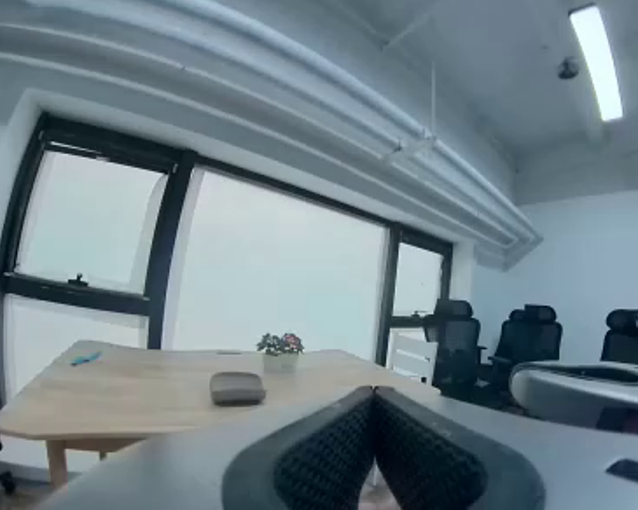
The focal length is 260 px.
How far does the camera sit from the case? 0.74 m
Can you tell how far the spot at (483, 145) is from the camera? 2.52 m
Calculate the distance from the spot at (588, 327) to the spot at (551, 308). 0.82 m
